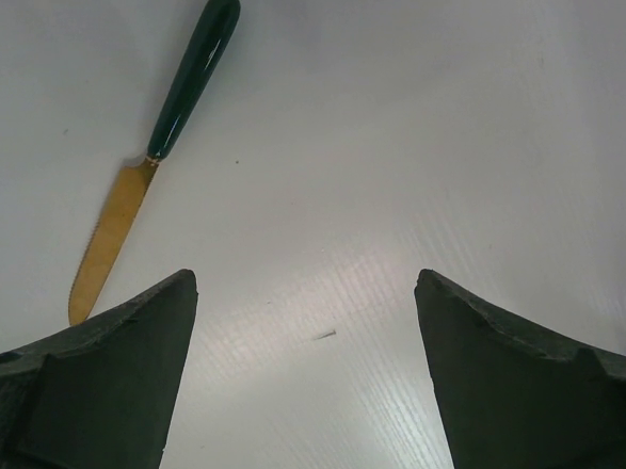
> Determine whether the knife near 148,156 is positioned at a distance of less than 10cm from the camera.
no
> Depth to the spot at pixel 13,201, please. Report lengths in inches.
~8in
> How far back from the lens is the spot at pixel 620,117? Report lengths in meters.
~0.22m
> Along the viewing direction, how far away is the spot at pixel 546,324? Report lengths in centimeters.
~26cm
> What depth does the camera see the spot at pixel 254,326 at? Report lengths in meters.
~0.24m
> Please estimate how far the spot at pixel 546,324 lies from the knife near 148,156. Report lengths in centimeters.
~25cm
